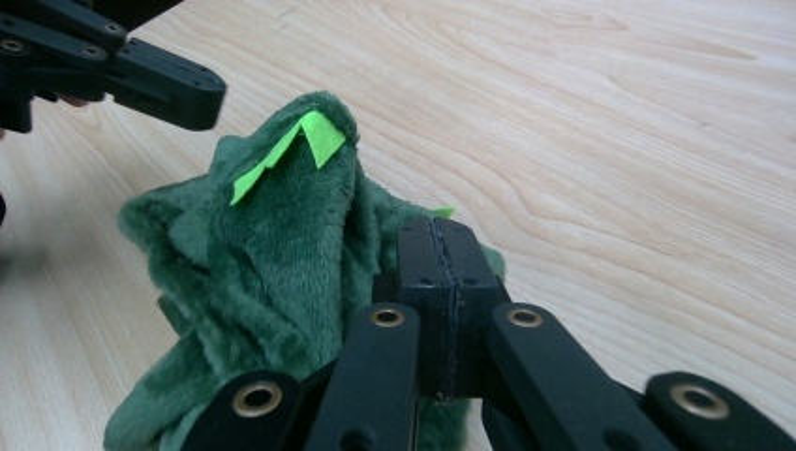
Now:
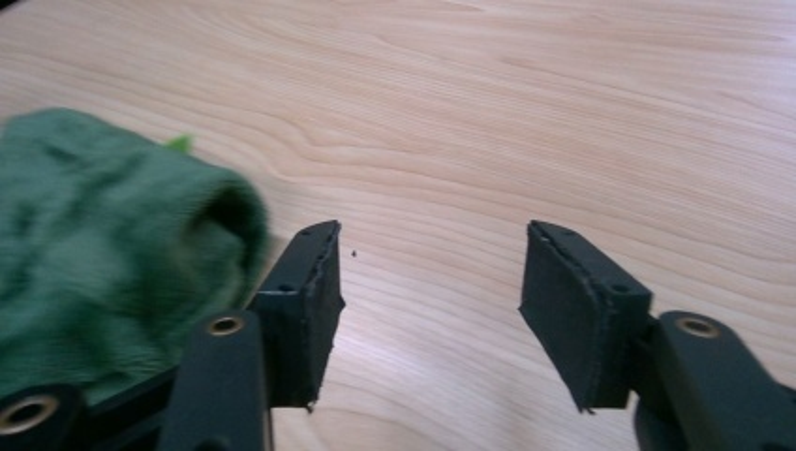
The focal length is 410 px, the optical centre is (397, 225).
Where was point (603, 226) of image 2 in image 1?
out of view
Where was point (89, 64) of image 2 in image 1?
[277, 60]
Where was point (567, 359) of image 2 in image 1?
on the gripper
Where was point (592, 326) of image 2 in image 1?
on the gripper
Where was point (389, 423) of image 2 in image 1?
out of view
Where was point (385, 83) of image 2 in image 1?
[621, 145]
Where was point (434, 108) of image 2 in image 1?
[693, 194]
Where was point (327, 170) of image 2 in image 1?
[551, 252]
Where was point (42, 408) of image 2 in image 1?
on the gripper
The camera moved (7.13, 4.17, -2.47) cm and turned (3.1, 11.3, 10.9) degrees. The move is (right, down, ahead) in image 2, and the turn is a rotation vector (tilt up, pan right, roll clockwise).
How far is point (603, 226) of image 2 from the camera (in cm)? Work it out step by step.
Match in image 1: out of view, so can't triangulate
Depth ≈ 17.2 cm
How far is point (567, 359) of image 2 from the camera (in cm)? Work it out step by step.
Match in image 1: it moves with the camera, so can't triangulate
Depth ≈ 8.1 cm
